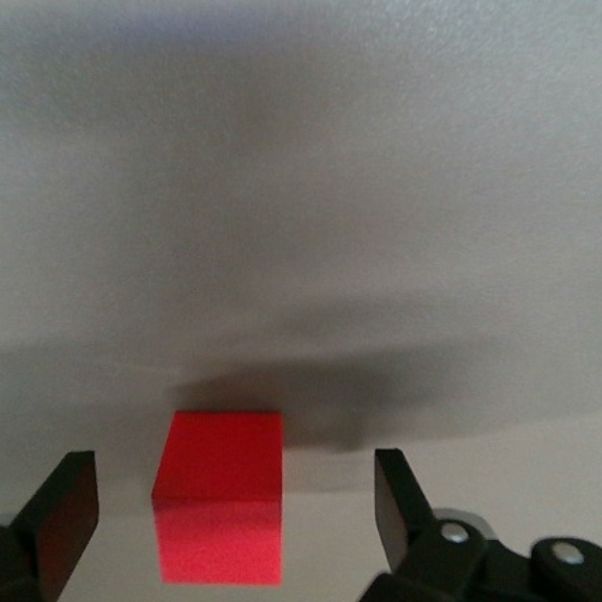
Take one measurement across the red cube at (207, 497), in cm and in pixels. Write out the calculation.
Real size ≈ 3.5 cm
Endpoints: (152, 496), (282, 499)
Apparent size = √((282 - 152)² + (499 - 496)²) = 130 px
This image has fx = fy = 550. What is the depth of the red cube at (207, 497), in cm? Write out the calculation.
Depth = focal length · real size / apparent size = 550 · 3.5 / 130 = 14.8 cm
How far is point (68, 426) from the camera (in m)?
0.178
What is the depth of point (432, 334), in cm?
16.3
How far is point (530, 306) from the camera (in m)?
0.158
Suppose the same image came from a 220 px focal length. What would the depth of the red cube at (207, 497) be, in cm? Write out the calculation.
Depth = focal length · real size / apparent size = 220 · 3.5 / 130 = 5.9 cm
